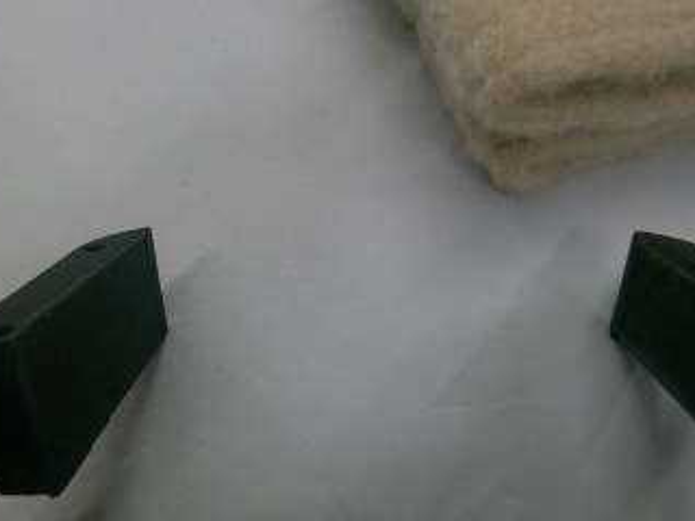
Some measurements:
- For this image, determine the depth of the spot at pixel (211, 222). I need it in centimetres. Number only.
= 10.8
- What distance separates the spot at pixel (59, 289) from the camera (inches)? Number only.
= 2.6
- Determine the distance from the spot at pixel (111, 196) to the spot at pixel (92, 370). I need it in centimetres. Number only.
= 5.5
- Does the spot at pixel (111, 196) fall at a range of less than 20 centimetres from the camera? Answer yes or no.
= Yes.
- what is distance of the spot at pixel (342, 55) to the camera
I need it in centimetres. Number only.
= 12.9
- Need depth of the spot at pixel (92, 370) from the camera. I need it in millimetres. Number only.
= 69
